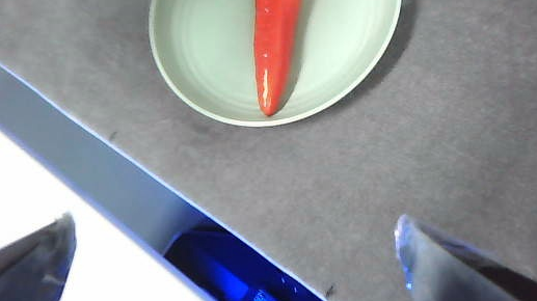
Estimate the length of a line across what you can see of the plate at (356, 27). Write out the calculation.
Actual size ≈ 19.8 cm
Edges: (149, 16), (400, 3)
Size in the image = sqrt((400 - 149)^2 + (16 - 3)^2) = 251 px
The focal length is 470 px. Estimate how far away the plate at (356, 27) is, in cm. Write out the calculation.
Depth = focal length * actual size / size in the image = 470 * 19.8 / 251 = 37.1 cm
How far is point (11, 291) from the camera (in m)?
0.10
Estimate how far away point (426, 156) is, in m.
0.33
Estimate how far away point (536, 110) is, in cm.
31.1
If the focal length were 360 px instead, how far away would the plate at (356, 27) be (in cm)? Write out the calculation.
Depth = focal length * actual size / size in the image = 360 * 19.8 / 251 = 28.4 cm
